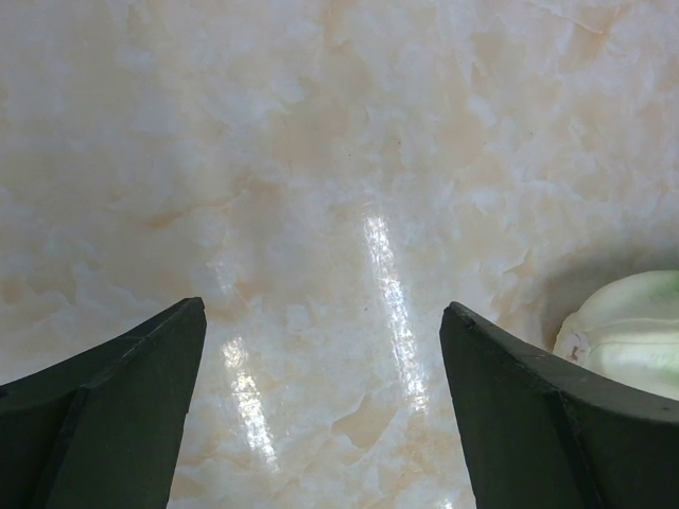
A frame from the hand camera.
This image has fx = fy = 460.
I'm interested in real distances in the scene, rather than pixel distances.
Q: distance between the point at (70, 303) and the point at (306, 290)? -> The distance is about 12.3cm.
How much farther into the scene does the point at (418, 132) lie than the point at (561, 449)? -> by 21.0cm
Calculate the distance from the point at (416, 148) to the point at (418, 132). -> ~1.1cm
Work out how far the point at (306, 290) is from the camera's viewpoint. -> The camera is 26.5cm from the point at (306, 290).
